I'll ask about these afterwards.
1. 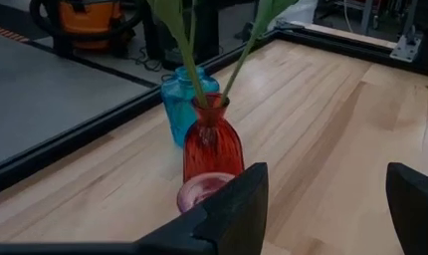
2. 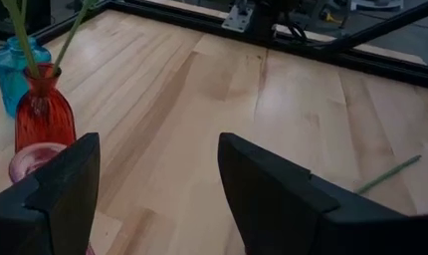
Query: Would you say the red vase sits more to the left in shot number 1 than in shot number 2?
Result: no
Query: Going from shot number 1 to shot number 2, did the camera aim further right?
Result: yes
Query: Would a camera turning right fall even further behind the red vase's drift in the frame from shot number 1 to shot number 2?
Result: yes
